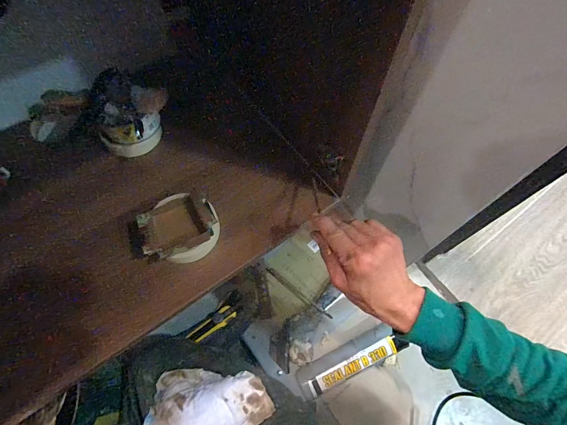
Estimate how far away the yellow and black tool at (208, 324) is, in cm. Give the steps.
Opposite edges: (191, 340), (235, 309)
Actual size across the line of sight ≈ 10.1 cm
Apparent size = sqrt((235 - 191)^2 + (340 - 309)^2) = 54 px
Focal length ≈ 310 px
Distance from the camera = focal length * actual size / apparent size = 310 * 10.1 / 54 = 58.0 cm
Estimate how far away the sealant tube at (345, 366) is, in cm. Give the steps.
Opposite edges: (300, 387), (394, 335)
Actual size across the line of sight ≈ 19.3 cm
Apparent size = sqrt((394 - 300)^2 + (387 - 335)^2) = 107 px
Distance from the camera = focal length * actual size / apparent size = 310 * 19.3 / 107 = 55.9 cm
